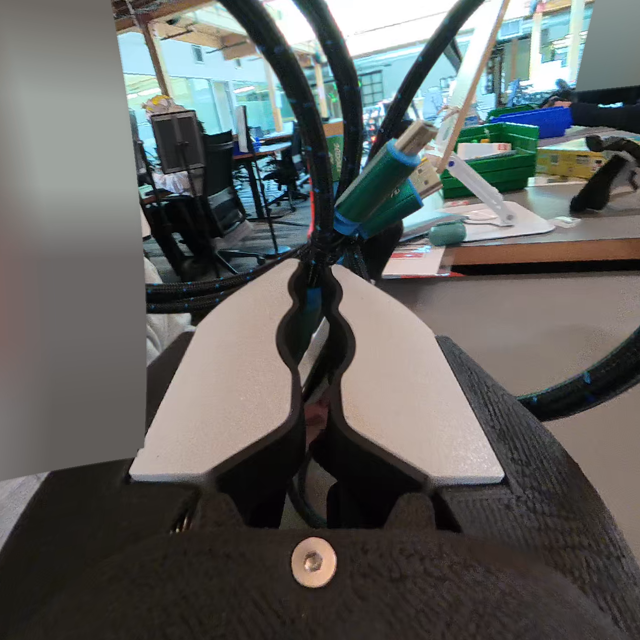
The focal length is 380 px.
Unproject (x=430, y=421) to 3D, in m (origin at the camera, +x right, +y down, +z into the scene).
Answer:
(0.021, 0.019, 0.075)

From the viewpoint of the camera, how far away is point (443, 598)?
49 millimetres

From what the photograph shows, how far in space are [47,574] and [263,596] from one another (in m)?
0.031

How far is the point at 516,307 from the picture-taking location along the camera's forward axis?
513mm

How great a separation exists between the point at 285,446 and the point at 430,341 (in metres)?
0.044

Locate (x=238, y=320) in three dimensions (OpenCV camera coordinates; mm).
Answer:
(-21, 0, 100)

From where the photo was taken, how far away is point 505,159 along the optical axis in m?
0.816

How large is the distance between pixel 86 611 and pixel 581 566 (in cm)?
6.4

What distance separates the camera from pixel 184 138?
208.3cm

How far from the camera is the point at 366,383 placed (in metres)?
0.083

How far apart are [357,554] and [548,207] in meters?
0.822

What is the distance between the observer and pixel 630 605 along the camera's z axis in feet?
0.171

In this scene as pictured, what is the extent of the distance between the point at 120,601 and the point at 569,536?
0.061 meters

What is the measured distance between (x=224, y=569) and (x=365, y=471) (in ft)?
0.097

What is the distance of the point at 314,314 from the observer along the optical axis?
14.8cm

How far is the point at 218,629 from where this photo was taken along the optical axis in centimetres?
4.6

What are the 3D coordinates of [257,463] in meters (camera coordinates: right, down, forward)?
(-0.011, 0.025, 0.069)

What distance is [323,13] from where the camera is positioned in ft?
0.291
